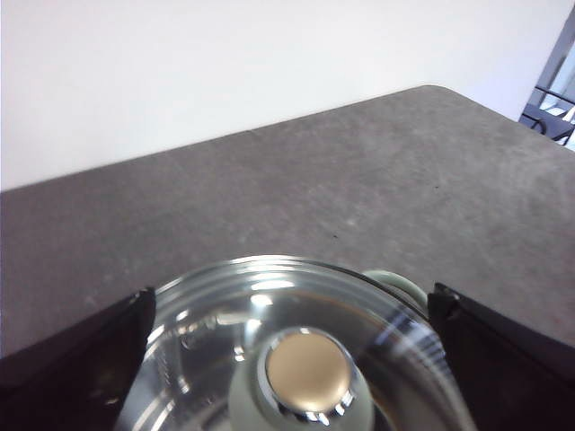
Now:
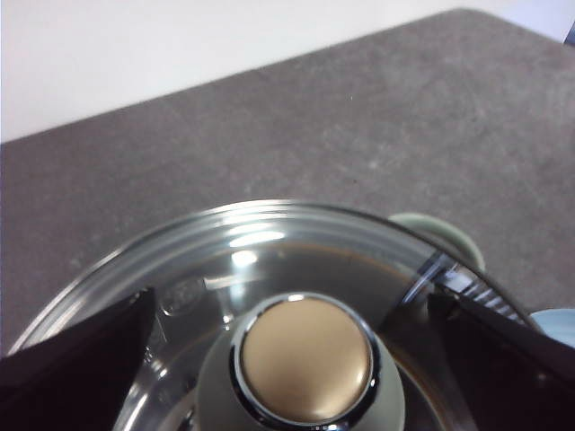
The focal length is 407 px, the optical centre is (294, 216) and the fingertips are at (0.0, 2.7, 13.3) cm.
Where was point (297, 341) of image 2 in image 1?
[304, 359]
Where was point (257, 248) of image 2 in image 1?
[262, 293]
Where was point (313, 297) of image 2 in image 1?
[314, 331]
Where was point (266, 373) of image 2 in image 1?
[283, 378]
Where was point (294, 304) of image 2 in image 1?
[302, 335]
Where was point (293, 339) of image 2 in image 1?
[301, 358]
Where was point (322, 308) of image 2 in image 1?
[320, 339]
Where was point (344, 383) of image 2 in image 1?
[333, 389]
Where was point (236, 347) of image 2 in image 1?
[262, 360]
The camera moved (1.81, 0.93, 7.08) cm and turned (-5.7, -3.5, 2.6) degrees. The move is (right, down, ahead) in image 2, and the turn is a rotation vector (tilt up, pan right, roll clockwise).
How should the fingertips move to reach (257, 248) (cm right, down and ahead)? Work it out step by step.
In image 1: (262, 293)
Lens distortion: small
Without the rotation = (262, 293) rotated by (5.7, 3.5, -2.6) degrees = (290, 252)
Shift in x = 290 - 257 = 33 px
Pixels from centre = 290 - 294 = -4 px
Depth = (focal length * move right - pixels from centre * move ahead) / shift = (407 * 1.81 - (-4) * 7.08) / 33 = (736.67 - (-28.32)) / 33 = 764.99 / 33 = 23.2 cm
Right of the camera = (x - centre x) * depth / focal length = (257 - 294) * 23.2 / 407 = -2.1 cm
Down from the camera = (y - centre y) * depth / focal length = (248 - 216) * 23.2 / 407 = 1.8 cm
From the fingertips = (right, down, depth) - fingertips = (-2.1, 1.8, 23.2) - (0.0, 2.7, 13.3) = (-2.1, -0.9, 9.9) cm
Between the fingers? no
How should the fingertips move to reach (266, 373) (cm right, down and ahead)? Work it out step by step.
In image 1: (283, 378)
Lens distortion: small
Without the rotation = (283, 378) rotated by (5.7, 3.5, -2.6) degrees = (314, 333)
Shift in x = 314 - 266 = 48 px
Pixels from centre = 314 - 294 = 20 px
Depth = (focal length * move right - pixels from centre * move ahead) / shift = (407 * 1.81 - 20 * 7.08) / 48 = (736.67 - 141.6) / 48 = 595.07 / 48 = 12.4 cm
Right of the camera = (x - centre x) * depth / focal length = (266 - 294) * 12.4 / 407 = -0.9 cm
Down from the camera = (y - centre y) * depth / focal length = (373 - 216) * 12.4 / 407 = 4.8 cm
From the fingertips = (right, down, depth) - fingertips = (-0.9, 4.8, 12.4) - (0.0, 2.7, 13.3) = (-0.9, 2.1, -0.9) cm
Between the fingers? maybe
